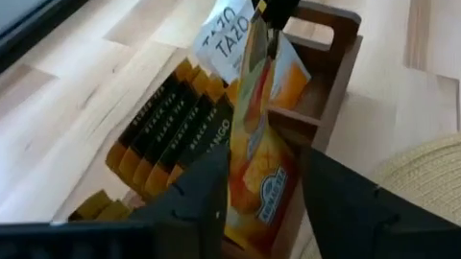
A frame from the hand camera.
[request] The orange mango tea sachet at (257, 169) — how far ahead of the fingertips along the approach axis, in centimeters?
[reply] about 4.7 cm
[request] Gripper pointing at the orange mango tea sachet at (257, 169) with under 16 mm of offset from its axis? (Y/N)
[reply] N
